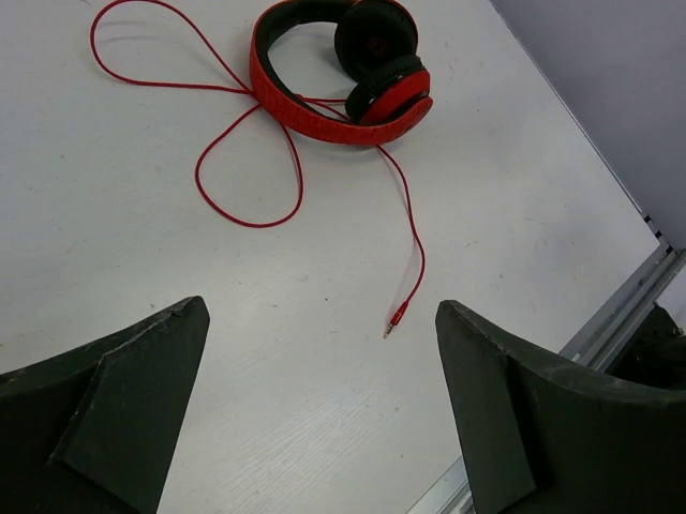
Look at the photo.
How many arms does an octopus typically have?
An octopus typically has eight arms.

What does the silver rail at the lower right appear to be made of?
Metal

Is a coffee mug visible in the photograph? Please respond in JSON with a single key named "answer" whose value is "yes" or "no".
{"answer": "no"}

Measure the straight-line distance from the plug at (393, 322) to the surface at (255, 475). Reply in plain English.
It comes to 0.173 m.

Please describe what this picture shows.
A pair of red and black headphones with a looping red cable lies on a white surface, with two dark gripper fingers in the foreground.

Need depth of the surface at (420, 490) from the camera. Reply in plain English.
Close to 0.350 m.

Compute the depth of the plug at (393, 322) in camera coordinates. Reply in plain English.
The depth is 0.390 m.

